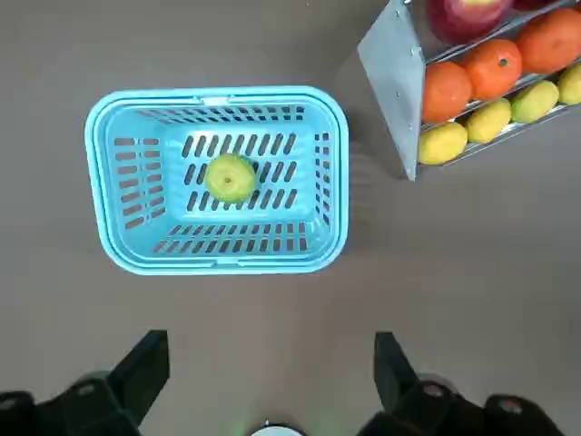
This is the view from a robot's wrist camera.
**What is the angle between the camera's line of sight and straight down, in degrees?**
12

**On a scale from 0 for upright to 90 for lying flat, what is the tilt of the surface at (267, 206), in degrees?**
89

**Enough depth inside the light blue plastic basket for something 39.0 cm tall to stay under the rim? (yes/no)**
no

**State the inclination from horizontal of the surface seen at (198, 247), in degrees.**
84

